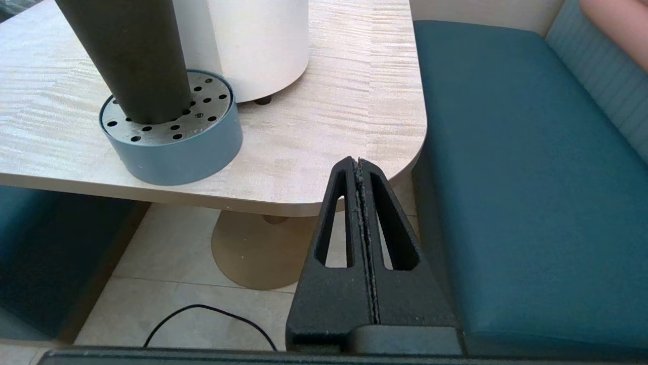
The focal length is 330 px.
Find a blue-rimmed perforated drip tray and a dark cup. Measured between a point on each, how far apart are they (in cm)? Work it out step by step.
Blue-rimmed perforated drip tray: at (203, 146), depth: about 28.7 cm
Dark cup: at (126, 55), depth: about 23.6 cm
Difference across the image: about 7.2 cm
Depth difference = 28.7 - 23.6 = 5.1 cm
Total distance = sqrt(difference across the image^2 + depth difference^2) = sqrt(7.2^2 + 5.1^2) = 8.8 cm
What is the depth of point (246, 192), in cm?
30.1
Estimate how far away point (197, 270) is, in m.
1.025
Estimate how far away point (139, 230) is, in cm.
111.8
